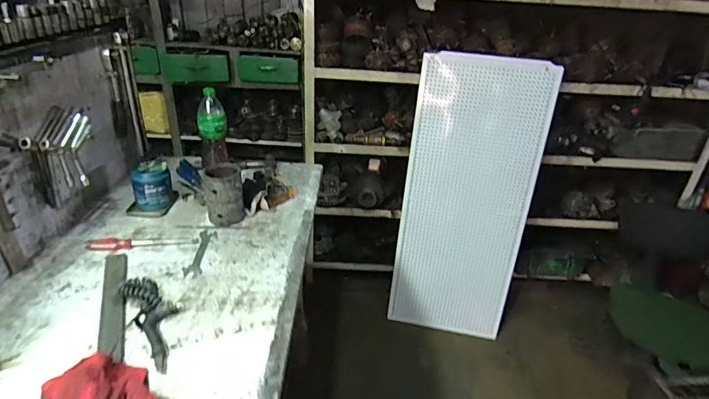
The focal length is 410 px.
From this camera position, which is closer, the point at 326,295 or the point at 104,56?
the point at 104,56

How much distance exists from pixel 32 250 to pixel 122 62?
21.36 inches

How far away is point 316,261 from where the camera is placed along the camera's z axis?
2104 millimetres

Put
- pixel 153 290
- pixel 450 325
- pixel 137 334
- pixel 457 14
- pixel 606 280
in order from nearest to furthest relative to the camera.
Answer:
pixel 137 334, pixel 153 290, pixel 457 14, pixel 450 325, pixel 606 280

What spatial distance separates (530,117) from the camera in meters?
1.560

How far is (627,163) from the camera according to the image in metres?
1.894

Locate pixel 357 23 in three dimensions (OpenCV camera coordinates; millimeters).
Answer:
(12, -706, 1667)

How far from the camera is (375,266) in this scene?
2.089 meters

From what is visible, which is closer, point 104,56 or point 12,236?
point 12,236

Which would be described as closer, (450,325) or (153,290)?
(153,290)

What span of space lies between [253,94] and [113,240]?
122.2cm

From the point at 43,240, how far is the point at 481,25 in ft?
5.528

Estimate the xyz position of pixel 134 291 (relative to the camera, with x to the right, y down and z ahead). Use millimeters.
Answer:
(-421, 176, 793)

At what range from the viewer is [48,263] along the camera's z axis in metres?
0.875

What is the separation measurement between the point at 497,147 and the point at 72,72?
1.398 meters

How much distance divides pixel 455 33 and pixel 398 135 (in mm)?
481

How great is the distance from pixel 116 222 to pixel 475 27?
5.013 feet

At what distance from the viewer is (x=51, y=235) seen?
3.102ft

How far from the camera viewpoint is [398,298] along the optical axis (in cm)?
195.9

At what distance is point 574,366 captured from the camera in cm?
174.0

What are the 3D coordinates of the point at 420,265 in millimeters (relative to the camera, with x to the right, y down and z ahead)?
(299, 299, 1875)

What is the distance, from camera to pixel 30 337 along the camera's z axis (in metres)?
0.710

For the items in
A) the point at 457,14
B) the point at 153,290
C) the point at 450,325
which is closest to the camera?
the point at 153,290
